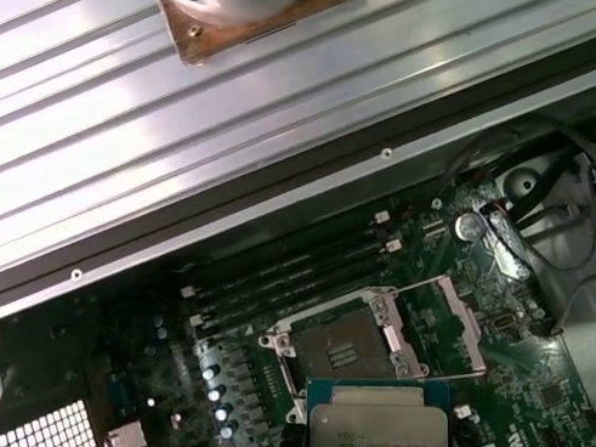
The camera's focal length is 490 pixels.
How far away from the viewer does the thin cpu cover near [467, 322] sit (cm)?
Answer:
27.2 cm
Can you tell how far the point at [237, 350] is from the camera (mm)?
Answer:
334 mm
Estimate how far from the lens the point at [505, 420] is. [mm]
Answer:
313 mm
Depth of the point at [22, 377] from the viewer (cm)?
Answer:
24.3 cm
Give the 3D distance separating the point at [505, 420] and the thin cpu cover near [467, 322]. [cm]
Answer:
9.4 cm
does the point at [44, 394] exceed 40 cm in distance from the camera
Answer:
no
